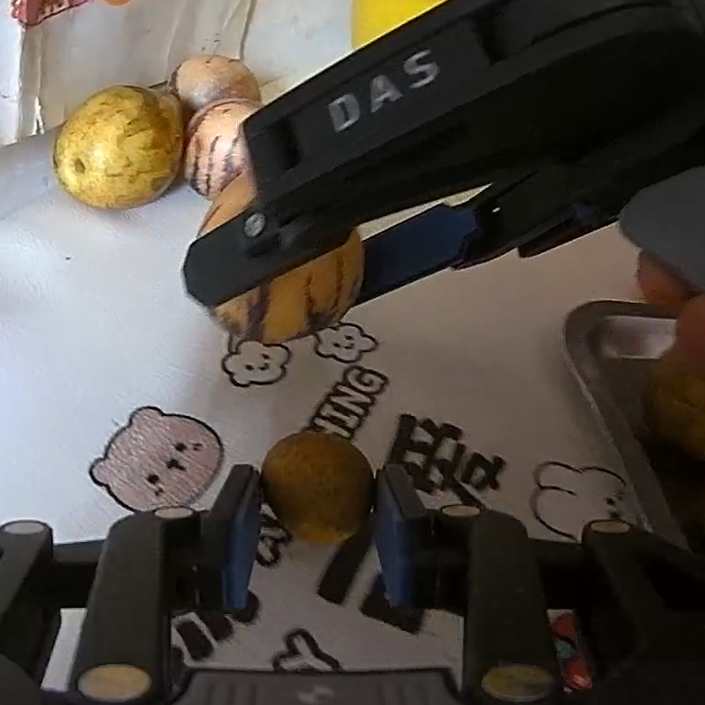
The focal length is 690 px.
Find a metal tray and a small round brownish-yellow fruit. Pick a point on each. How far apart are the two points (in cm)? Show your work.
Metal tray: pixel (606, 343), depth ≈ 26.2 cm
Small round brownish-yellow fruit: pixel (317, 486), depth ≈ 13.8 cm
Offset across the image ≈ 12.1 cm
Depth offset = 26.2 - 13.8 = 12.4 cm
Distance = √(offset across the image² + depth offset²) = √(12.1² + 12.4²) = 17.3 cm
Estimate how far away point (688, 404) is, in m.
0.203
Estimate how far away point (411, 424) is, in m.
0.217
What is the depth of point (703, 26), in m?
0.100
